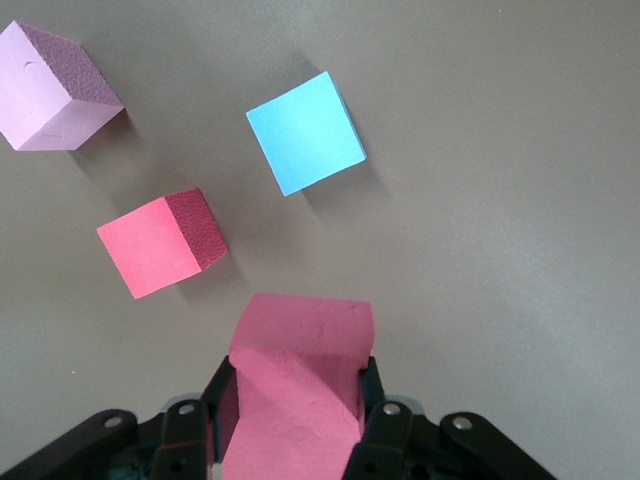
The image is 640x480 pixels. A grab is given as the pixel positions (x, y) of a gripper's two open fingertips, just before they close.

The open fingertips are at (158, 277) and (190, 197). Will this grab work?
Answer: No

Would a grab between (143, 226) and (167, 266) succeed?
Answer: No

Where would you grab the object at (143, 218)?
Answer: [[146, 198], [200, 277]]

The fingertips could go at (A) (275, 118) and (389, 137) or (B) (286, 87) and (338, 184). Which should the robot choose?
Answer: B

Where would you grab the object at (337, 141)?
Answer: [[262, 161], [364, 111]]

